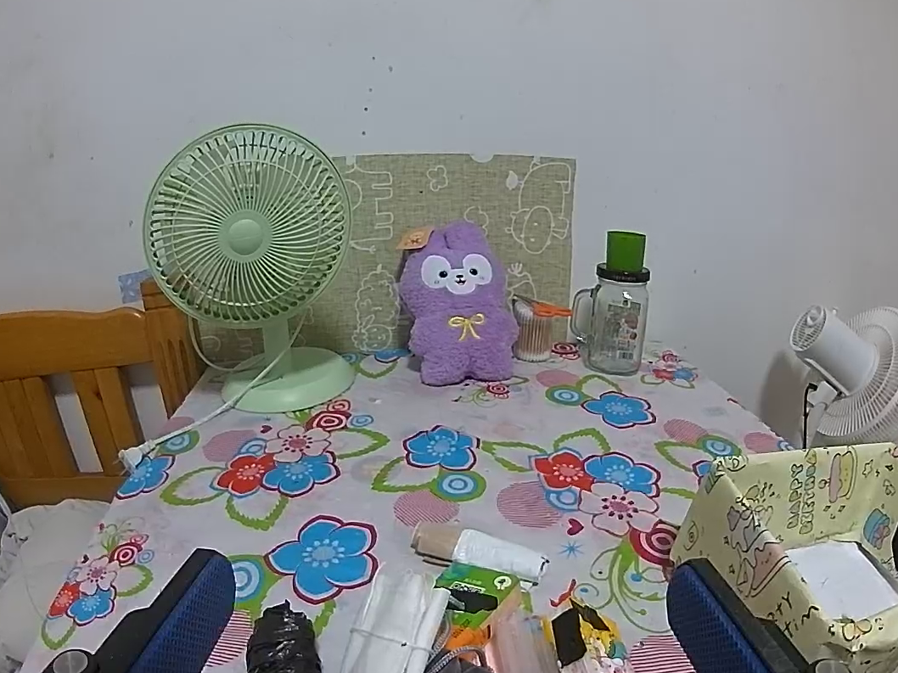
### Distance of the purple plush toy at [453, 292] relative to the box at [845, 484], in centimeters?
48.4cm.

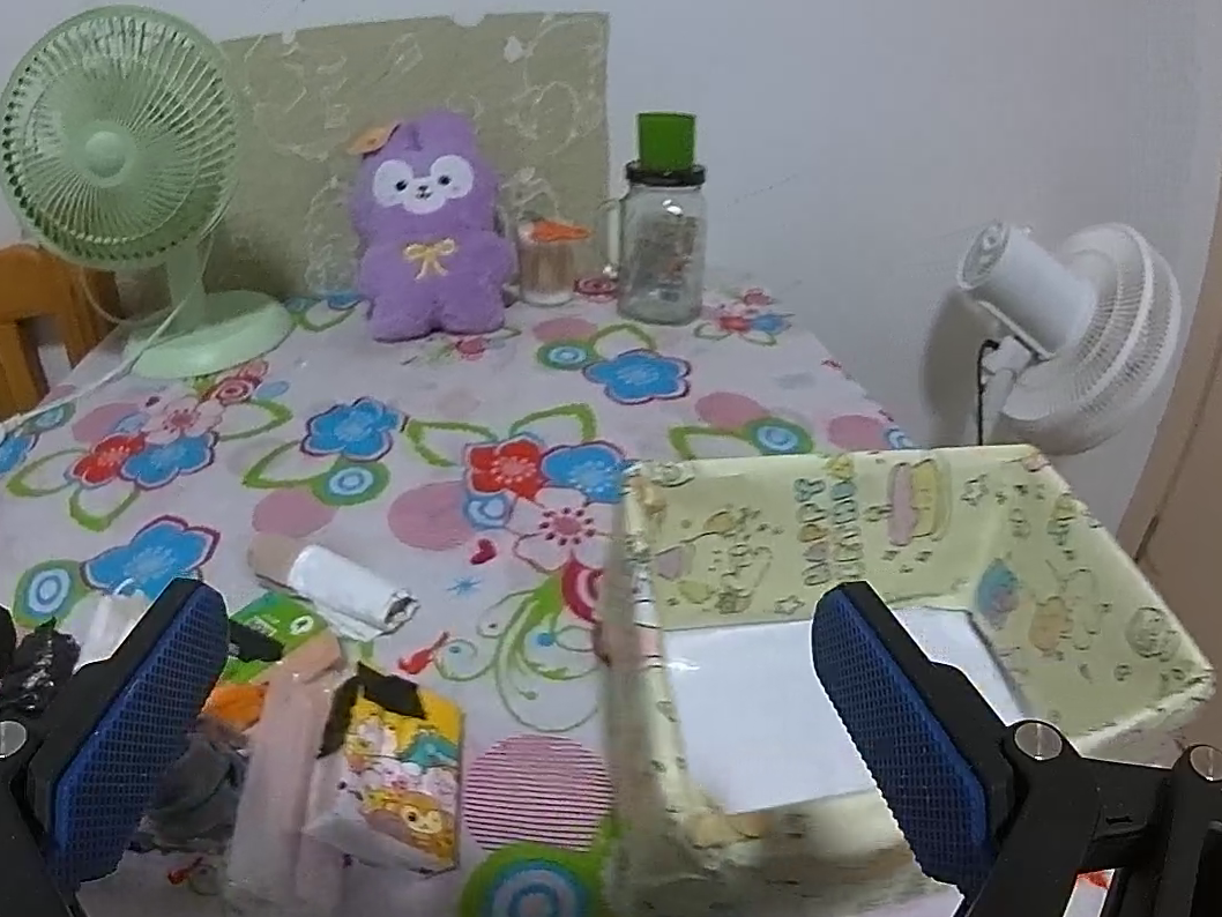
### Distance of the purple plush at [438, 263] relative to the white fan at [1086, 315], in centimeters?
69.5cm.

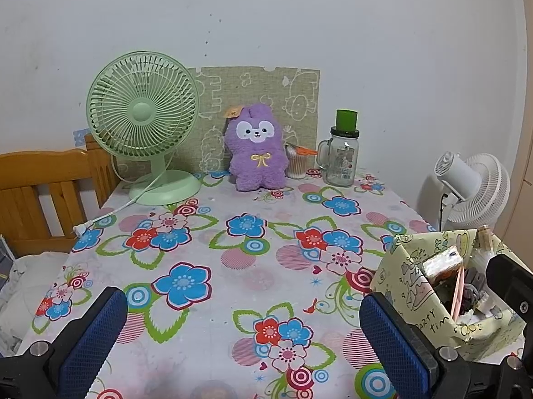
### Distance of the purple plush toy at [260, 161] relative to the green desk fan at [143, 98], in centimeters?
29.5cm.

